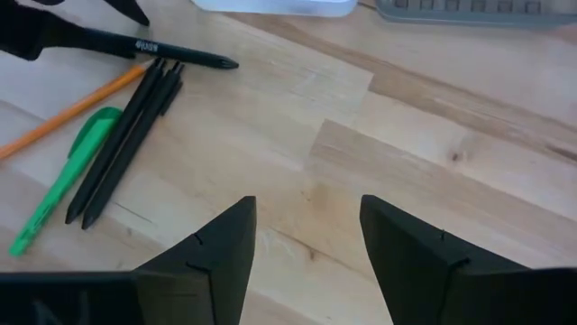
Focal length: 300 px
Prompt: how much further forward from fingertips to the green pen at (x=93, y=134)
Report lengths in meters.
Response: 0.12m

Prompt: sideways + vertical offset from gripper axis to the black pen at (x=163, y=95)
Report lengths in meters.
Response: left by 0.10m / up by 0.03m

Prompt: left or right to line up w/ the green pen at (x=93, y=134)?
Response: left

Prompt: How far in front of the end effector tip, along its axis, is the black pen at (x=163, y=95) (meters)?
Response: 0.13m

